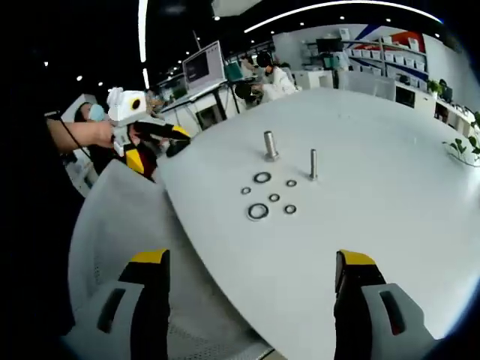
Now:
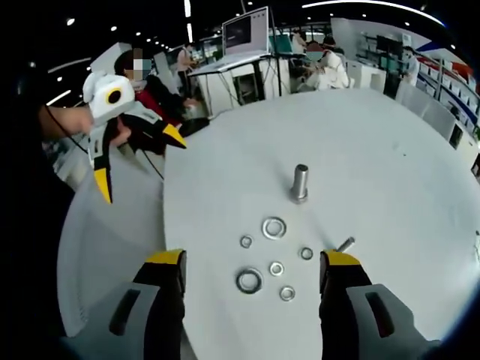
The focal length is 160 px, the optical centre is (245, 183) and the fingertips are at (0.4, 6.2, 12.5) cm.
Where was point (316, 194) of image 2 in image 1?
[285, 153]
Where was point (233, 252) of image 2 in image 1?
[238, 199]
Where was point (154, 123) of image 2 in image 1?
[164, 125]
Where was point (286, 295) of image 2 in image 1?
[290, 211]
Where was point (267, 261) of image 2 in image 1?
[266, 196]
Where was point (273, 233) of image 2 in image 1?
[262, 181]
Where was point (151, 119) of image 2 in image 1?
[160, 123]
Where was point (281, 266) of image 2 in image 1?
[278, 196]
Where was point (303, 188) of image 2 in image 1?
[274, 149]
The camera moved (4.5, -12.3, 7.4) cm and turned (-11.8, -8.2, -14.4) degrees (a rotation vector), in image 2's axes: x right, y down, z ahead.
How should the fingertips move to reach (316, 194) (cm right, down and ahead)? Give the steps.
Match in image 1: (285, 153)
Lens distortion: small
With the camera's turn undone = (285, 153) rotated by (11.8, 8.2, 14.4) degrees = (325, 130)
Parallax in y = 130 − 194 = -64 px
Pixels from centre = 130 − 183 = -53 px
Depth = (focal length × move down − pixels from centre × move ahead) / parallax = (160 × (-12.3) − (-53) × 7.4) / (-64) = (-1968 − (-392.2)) / (-64) = -1575.8 / (-64) = 24.6 cm
Right of the camera ≈ 11.7 cm
Down from the camera ≈ 1.8 cm
From the fingertips = (right, down, depth) − fingertips = (11.7, 1.8, 24.6) − (0.4, 6.2, 12.5) = (11.3, -4.4, 12.1) cm
Is that point where the fingertips would close? no
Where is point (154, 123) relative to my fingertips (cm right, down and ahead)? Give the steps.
Match in image 1: (164, 125)
Lens distortion: too large to triangulate
Depth by eye ≈ 20.2 cm
Right of the camera ≈ -13.7 cm
Down from the camera ≈ -9.2 cm
From the fingertips = (right, down, depth) − fingertips = (-13.7, -9.2, 20.2) − (0.4, 6.2, 12.5) = (-14.1, -15.4, 7.7) cm
Is that point where the fingertips would close? no
